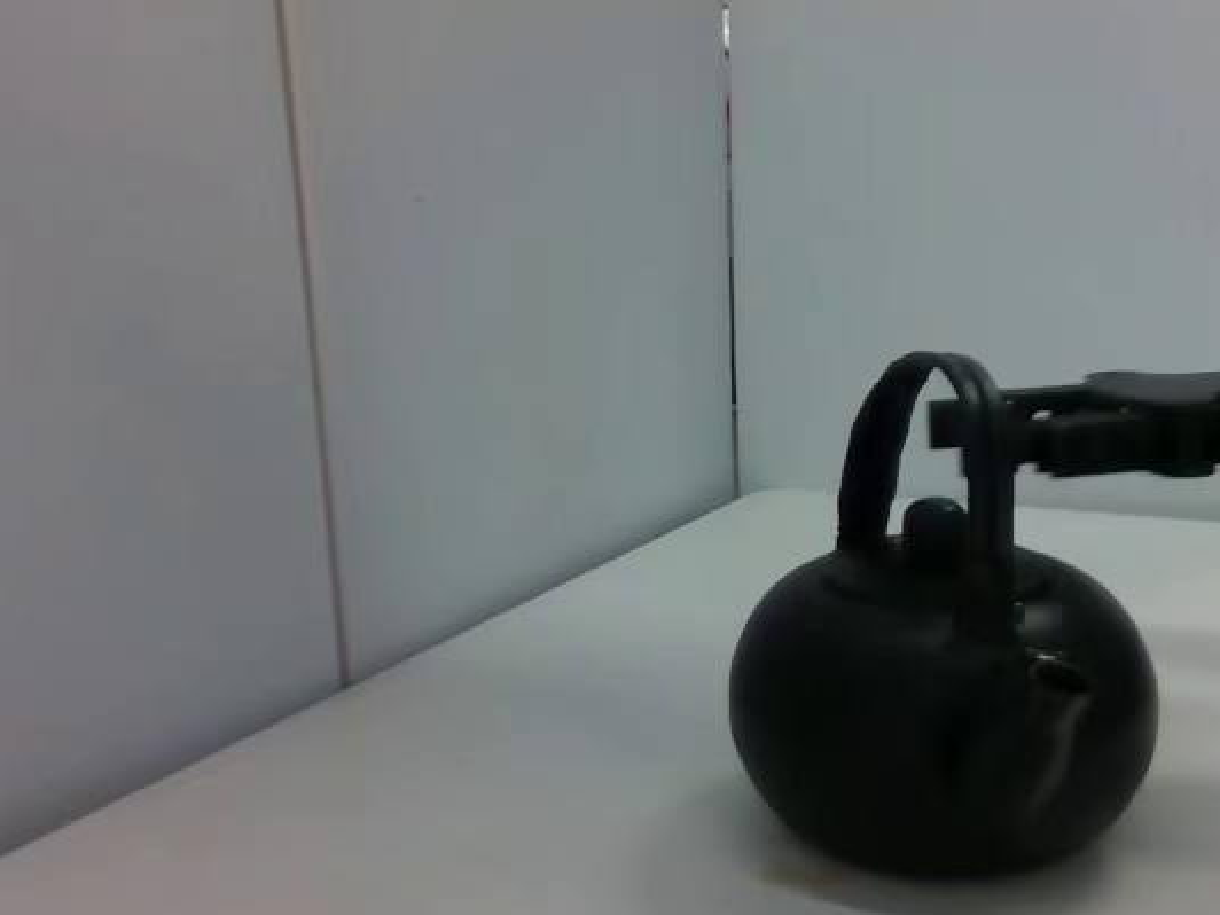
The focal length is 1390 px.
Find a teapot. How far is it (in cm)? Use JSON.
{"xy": [945, 691], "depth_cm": 39.3}
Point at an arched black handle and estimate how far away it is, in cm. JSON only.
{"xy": [879, 432], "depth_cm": 43.2}
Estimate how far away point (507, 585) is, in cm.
73.4
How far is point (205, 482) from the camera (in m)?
0.544
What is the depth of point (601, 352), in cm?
79.7
